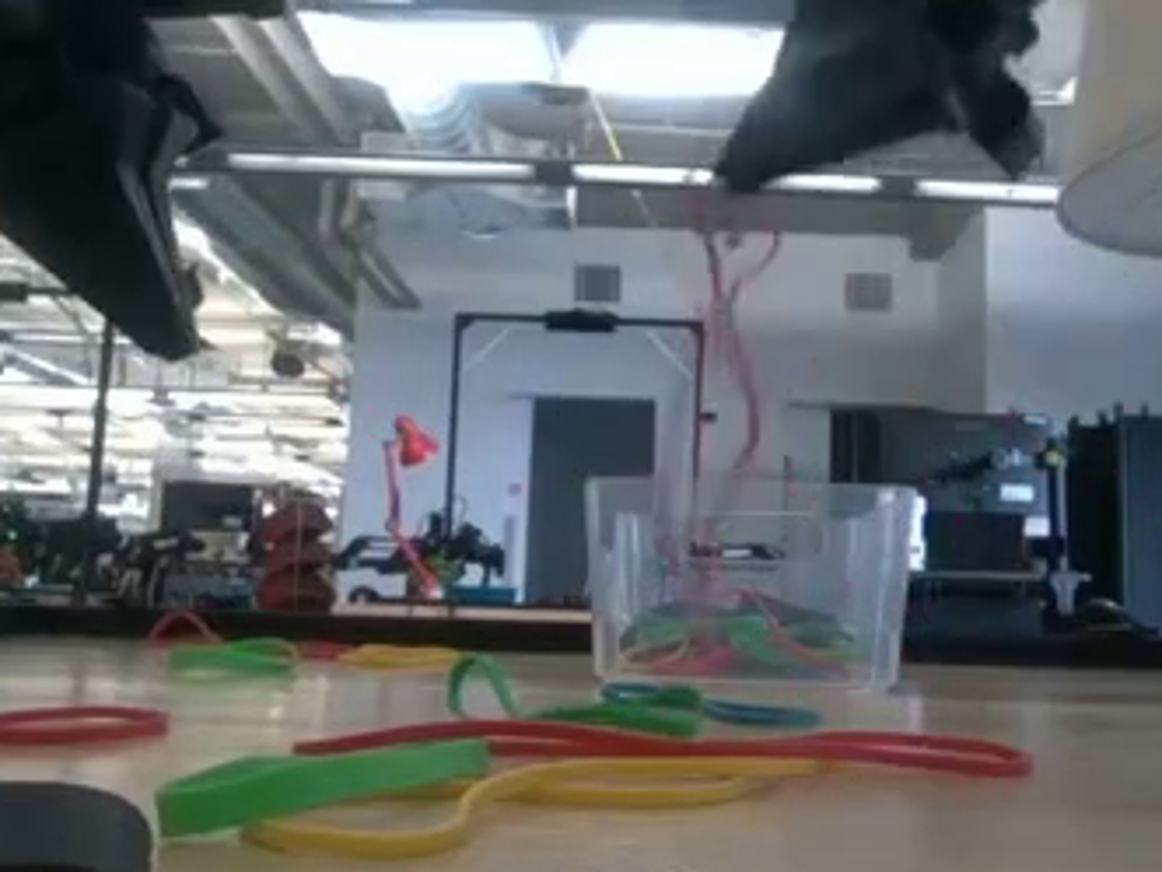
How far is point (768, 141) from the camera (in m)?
0.37
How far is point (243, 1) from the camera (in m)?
0.35
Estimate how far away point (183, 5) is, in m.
0.35
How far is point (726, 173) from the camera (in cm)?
37.9
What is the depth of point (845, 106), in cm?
35.0
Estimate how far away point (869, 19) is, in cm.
32.8
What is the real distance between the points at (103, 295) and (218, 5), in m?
0.10
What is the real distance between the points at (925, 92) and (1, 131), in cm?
26.8
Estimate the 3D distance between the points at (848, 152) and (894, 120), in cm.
1.8
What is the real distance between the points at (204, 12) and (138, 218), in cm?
7.7
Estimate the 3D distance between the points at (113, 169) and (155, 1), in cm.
6.0
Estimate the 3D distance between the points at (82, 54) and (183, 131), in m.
0.05
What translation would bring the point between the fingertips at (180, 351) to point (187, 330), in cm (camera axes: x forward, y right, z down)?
-0.5, 0.4, -0.6
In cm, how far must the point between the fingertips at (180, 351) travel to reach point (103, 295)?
2.7
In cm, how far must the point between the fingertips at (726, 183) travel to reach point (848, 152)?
4.2
